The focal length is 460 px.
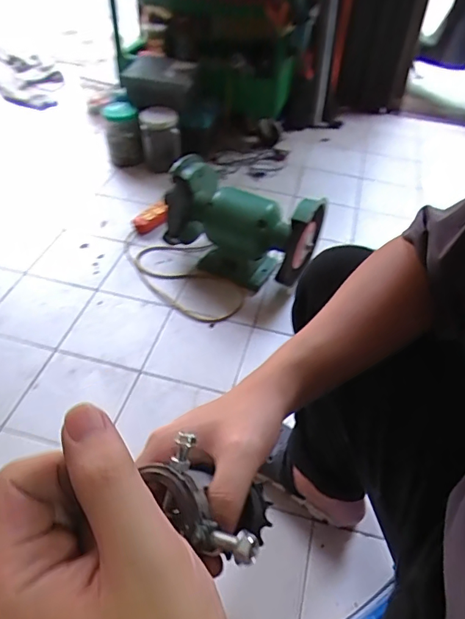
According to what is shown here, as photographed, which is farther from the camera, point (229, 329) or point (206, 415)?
point (229, 329)

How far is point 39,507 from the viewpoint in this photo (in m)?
0.155

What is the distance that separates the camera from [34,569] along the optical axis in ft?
0.471

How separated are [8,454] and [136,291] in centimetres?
46.0

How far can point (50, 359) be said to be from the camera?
972 mm

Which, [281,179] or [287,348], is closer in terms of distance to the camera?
[287,348]

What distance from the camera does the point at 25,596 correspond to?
0.452ft

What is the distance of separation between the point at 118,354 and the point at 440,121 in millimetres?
1879

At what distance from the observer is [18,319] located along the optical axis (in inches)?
40.64

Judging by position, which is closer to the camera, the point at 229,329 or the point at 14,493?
the point at 14,493

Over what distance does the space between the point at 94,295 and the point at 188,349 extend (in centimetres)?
27.9

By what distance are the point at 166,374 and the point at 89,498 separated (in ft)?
2.722

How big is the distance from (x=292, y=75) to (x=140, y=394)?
4.396 feet

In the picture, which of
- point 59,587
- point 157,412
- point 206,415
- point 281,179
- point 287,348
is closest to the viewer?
point 59,587

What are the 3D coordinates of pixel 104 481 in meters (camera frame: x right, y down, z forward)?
(-0.040, 0.054, 0.144)

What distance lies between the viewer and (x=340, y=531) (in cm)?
76.2

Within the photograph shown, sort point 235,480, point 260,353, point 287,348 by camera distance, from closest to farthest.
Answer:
point 235,480, point 287,348, point 260,353

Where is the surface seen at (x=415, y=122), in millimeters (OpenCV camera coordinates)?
(811, -830, 2020)

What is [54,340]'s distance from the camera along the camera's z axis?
3.289 ft

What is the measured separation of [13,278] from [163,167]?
2.110 feet

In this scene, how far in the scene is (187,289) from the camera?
1134mm

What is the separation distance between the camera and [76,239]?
1240 millimetres

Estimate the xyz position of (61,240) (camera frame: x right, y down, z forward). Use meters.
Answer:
(-0.460, -0.185, 1.232)
